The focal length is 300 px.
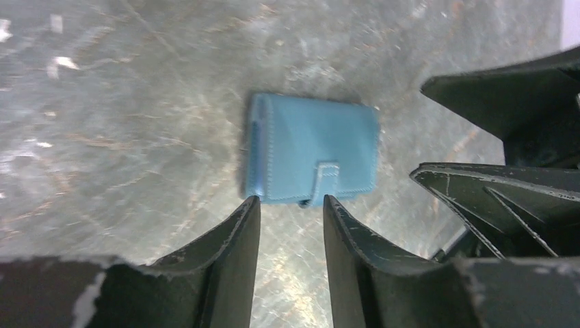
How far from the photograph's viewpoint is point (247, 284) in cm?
10.4

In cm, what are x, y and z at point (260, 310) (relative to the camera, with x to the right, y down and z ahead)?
(-2.8, 12.0, 24.2)

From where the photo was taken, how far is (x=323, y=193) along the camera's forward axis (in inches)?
8.62

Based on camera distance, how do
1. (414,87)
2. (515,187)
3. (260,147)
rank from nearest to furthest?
(515,187) → (260,147) → (414,87)

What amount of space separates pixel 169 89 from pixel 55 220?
0.305 ft

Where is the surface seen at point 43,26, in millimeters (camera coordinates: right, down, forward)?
(-118, -65, 137)

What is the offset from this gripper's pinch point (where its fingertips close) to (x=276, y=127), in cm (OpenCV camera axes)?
(-1.0, -4.3, 4.1)

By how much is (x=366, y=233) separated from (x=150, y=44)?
151 mm

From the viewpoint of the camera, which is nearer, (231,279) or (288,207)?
(231,279)

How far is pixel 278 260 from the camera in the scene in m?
0.24

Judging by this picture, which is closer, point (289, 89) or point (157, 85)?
point (157, 85)

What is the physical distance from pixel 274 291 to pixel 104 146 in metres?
0.17

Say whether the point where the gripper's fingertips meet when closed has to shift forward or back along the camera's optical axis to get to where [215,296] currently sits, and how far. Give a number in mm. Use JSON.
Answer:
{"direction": "back", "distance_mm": 87}

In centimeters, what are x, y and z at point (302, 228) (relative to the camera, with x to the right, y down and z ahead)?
(0.7, 5.3, 24.8)

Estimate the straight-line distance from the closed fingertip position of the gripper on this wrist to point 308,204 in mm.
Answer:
73

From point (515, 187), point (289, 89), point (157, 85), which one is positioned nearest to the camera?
point (515, 187)

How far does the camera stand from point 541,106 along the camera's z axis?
0.638 ft

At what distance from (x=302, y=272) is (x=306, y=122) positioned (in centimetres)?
13.5

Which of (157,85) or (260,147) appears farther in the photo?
(260,147)

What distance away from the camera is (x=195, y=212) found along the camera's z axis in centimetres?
19.6

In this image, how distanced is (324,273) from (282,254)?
0.185ft

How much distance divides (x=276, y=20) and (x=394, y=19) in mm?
117

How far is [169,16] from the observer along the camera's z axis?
0.16 metres

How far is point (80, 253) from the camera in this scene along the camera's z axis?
165 millimetres

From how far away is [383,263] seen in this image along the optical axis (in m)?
0.07

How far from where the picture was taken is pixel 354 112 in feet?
0.75

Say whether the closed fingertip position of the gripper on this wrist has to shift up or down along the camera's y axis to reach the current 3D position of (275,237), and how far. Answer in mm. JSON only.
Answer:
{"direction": "down", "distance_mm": 39}
